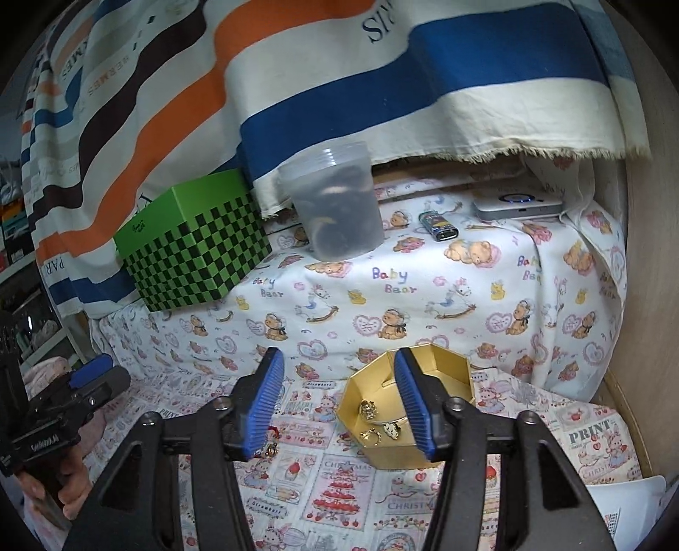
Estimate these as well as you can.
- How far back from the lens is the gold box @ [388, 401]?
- 24.4 centimeters
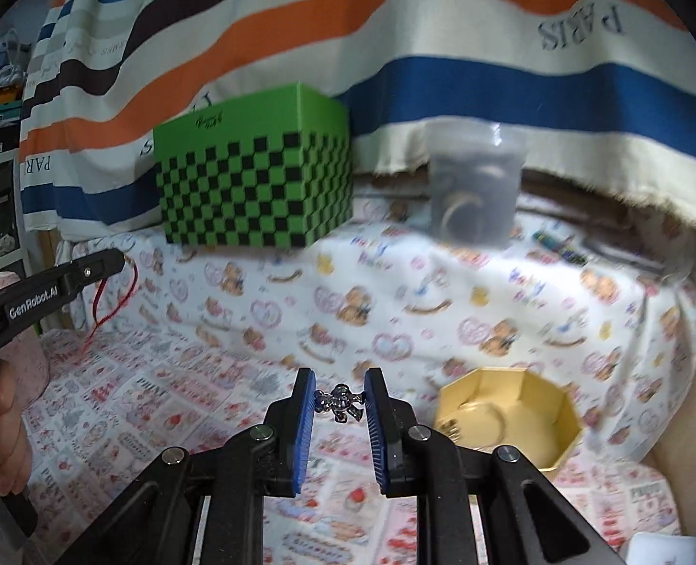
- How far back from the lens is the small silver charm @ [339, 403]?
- 11.7 centimeters
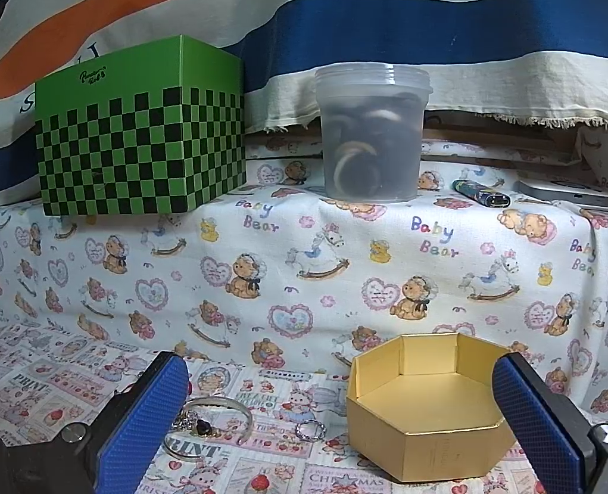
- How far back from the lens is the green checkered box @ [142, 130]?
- 24.2 centimeters
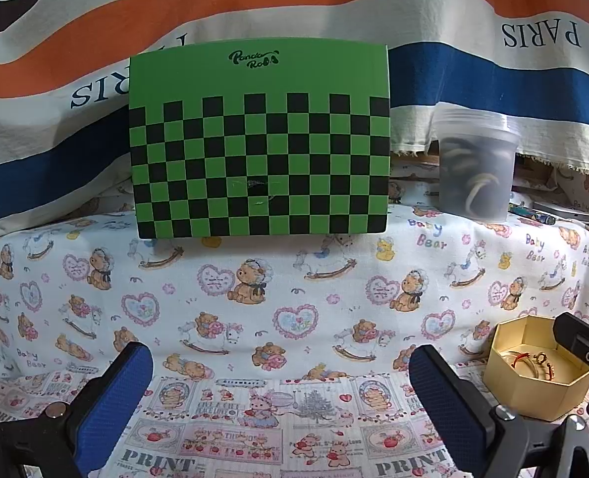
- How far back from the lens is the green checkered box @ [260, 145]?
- 18.0 centimeters
